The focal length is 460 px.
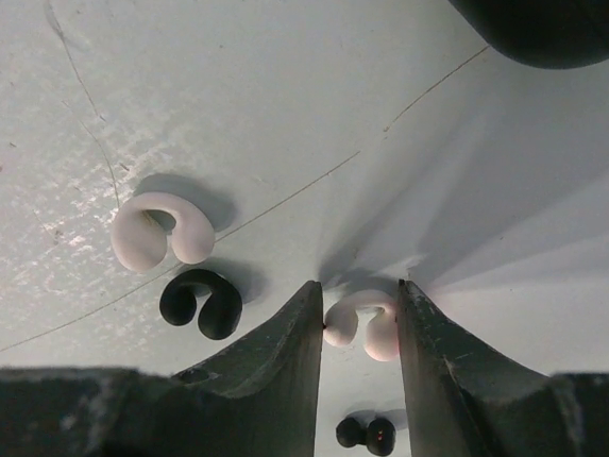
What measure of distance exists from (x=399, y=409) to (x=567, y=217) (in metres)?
0.121

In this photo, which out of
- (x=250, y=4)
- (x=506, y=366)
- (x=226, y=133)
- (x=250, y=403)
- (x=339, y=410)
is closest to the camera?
(x=250, y=403)

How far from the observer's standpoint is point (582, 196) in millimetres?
114

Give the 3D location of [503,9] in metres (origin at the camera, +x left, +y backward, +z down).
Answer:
(-0.032, -0.070, -0.035)

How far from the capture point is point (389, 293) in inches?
5.92

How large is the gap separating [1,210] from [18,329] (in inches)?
2.68

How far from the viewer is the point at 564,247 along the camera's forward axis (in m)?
0.126

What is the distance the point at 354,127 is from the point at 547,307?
9.2 cm

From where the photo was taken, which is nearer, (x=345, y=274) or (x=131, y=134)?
(x=131, y=134)

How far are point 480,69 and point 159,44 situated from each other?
7.2cm

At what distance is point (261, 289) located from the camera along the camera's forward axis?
15.8 cm

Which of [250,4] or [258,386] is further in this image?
[250,4]

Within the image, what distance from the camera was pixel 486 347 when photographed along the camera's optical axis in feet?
0.284

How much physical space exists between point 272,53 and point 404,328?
0.259 ft

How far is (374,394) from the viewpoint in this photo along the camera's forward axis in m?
0.194

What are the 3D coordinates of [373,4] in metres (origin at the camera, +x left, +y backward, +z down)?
(-0.014, -0.093, -0.046)

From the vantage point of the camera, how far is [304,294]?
0.413 feet

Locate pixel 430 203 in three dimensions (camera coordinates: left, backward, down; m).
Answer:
(-0.035, -0.124, -0.007)

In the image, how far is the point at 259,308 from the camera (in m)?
0.165

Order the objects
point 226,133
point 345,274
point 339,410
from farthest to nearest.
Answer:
point 339,410 → point 345,274 → point 226,133

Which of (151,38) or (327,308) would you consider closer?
(151,38)

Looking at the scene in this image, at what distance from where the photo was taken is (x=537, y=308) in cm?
14.5

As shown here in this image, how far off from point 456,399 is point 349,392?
0.477 ft
